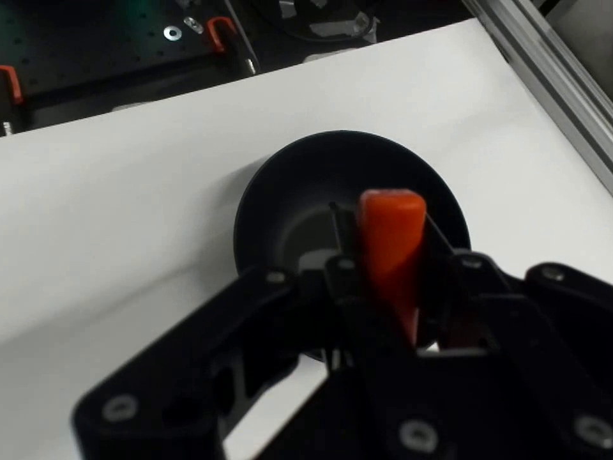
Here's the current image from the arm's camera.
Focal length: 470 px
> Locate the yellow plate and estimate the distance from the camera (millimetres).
I'd need a view that shows the yellow plate, and this one doesn't.
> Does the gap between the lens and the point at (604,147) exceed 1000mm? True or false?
False.
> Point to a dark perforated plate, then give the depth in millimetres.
(88,58), 556mm
